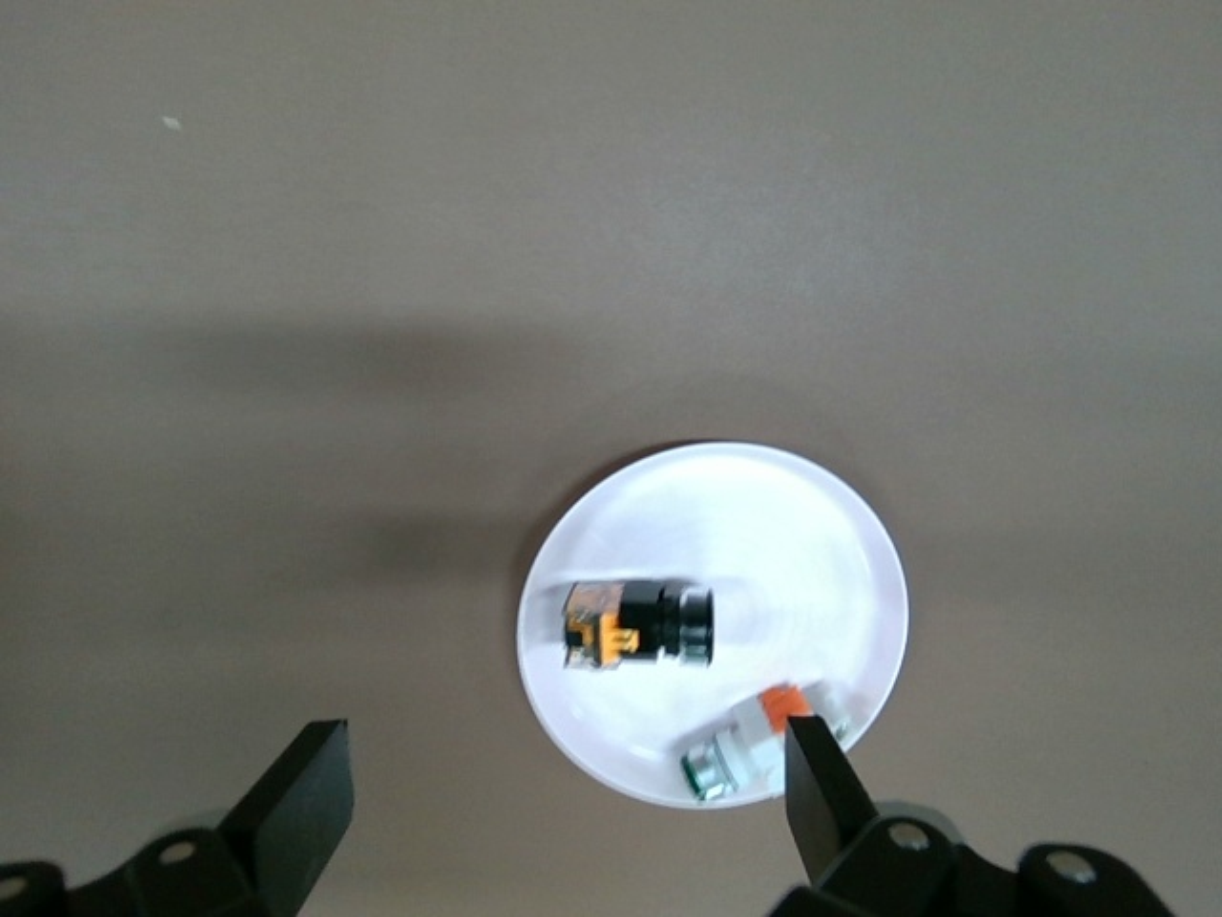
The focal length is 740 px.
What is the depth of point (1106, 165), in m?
0.326
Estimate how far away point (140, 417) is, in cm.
32.9
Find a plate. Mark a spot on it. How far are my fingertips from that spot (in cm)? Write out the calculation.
Where the fingertips would meet: pixel (566, 730), depth: about 16.4 cm
Plate: pixel (745, 520), depth: about 35.0 cm
Ahead = object depth - fingertip depth = 35.0 - 16.4 = 18.6 cm
Right of the fingertips: about 7.2 cm
Down from the fingertips: about -3.2 cm
Straight-line distance = sqrt(ahead^2 + right^2 + down^2) = sqrt(18.6^2 + 7.2^2 + (-3.2)^2) = 20.2 cm
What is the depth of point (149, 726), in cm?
36.1
